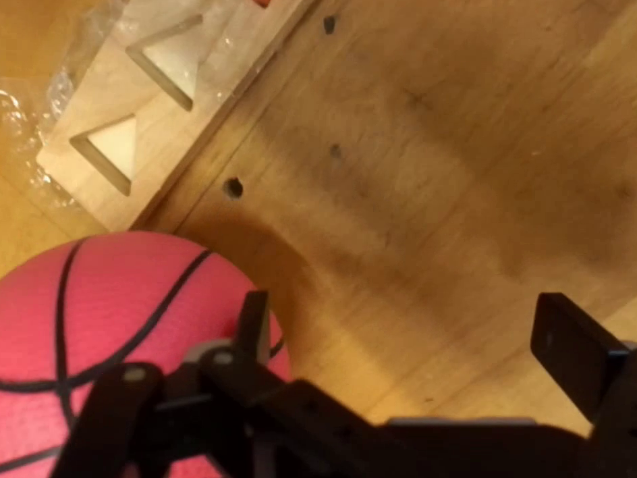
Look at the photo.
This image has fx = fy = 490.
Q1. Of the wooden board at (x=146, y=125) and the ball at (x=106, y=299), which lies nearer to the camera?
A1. the ball

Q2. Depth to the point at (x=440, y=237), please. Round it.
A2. 20cm

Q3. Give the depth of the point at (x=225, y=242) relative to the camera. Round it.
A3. 22cm

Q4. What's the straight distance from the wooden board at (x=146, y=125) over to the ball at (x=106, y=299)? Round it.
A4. 8cm

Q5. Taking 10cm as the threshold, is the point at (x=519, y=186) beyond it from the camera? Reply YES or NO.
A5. YES

